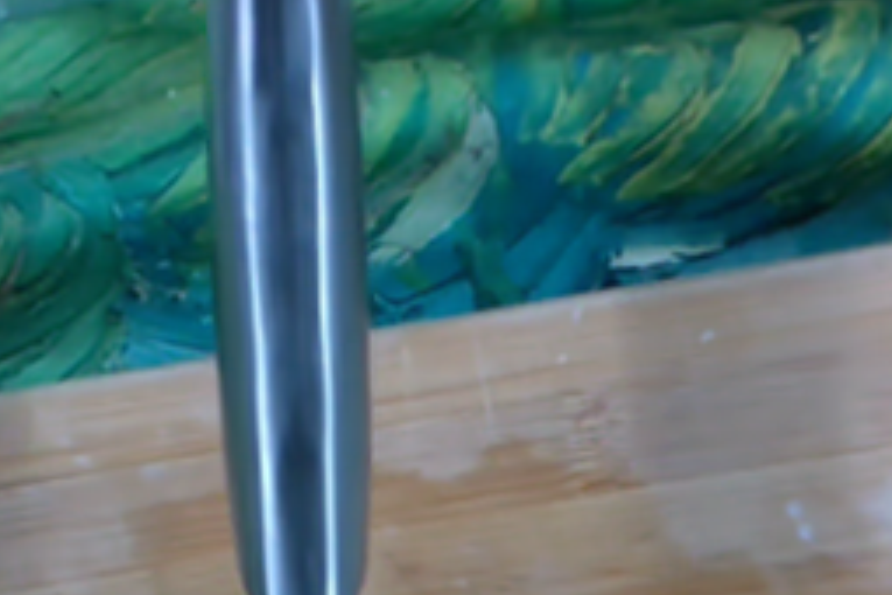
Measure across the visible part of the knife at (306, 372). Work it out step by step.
Real size ≈ 1.5 cm
Opposite edges: (221, 377), (368, 370)
Size in pixels = √((368 - 221)² + (377 - 370)²) = 147 px
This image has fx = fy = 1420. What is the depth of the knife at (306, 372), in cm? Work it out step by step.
Distance = focal length · real size / size in pixels = 1420 · 1.5 / 147 = 14.5 cm
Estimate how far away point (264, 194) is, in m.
0.134
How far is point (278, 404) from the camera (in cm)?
13.8
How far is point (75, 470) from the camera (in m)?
0.279
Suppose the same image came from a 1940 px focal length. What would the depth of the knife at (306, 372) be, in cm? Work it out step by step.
Distance = focal length · real size / size in pixels = 1940 · 1.5 / 147 = 19.8 cm
